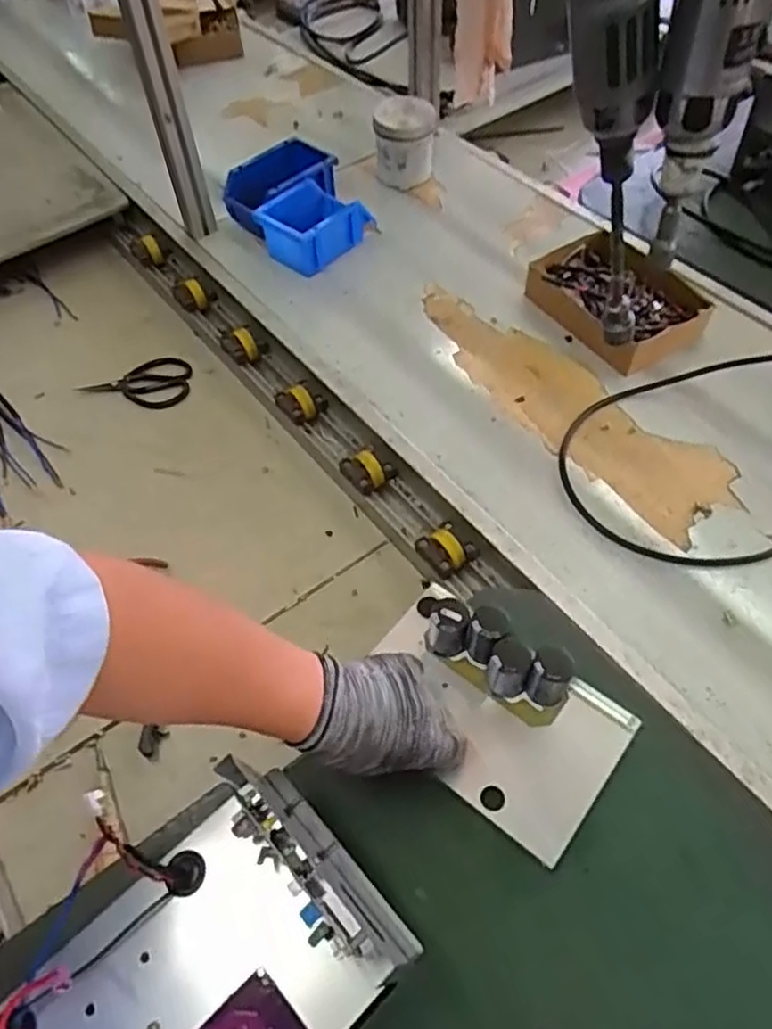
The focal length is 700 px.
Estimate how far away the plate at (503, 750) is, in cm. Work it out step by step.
Edges: (376, 646), (602, 791)
Real span ≈ 22.9 cm
Span in pixels = √((602 - 376)² + (791 - 646)²) = 269 px
Depth = focal length × real span / span in pixels = 700 × 22.9 / 269 = 59.6 cm
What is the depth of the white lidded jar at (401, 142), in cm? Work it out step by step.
Edges: (405, 95), (405, 191)
Real span ≈ 15.8 cm
Span in pixels = 191 - 95 = 96 px
Depth = focal length × real span / span in pixels = 700 × 15.8 / 96 = 115.2 cm
